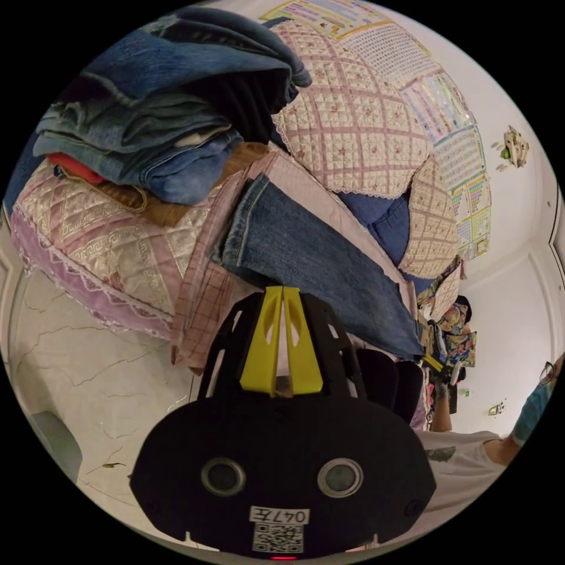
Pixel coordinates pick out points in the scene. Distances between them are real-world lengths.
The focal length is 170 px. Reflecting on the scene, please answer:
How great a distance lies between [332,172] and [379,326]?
34.51 inches

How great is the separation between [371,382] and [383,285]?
686 mm

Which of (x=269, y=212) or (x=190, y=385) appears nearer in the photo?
(x=269, y=212)

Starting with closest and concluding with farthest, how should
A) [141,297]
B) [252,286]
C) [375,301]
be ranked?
1. [141,297]
2. [252,286]
3. [375,301]

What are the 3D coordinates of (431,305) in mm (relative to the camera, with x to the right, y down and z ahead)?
(2336, 292, 1976)

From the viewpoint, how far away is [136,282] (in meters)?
0.232

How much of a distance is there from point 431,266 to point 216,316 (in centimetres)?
219.5

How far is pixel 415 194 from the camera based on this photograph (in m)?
0.962

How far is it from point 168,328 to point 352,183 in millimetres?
1124

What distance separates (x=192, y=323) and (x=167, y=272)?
10.8 cm

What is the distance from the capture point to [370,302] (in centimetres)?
70.7

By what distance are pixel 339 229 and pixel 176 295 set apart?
0.746 meters

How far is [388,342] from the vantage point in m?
0.726

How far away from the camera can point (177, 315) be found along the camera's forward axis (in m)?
0.272

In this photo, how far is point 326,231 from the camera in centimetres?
64.7

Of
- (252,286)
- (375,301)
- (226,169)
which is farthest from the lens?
(375,301)

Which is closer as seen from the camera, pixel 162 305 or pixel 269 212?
pixel 162 305

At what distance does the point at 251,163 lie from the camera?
496 mm

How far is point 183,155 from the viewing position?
21.8 cm

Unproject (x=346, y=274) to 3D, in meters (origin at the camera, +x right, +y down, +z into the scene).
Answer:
(0.253, -0.049, 0.634)

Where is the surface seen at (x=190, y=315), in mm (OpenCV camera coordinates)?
(-175, 53, 280)

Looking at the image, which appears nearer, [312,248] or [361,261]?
[312,248]

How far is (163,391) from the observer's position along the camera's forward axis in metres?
0.723
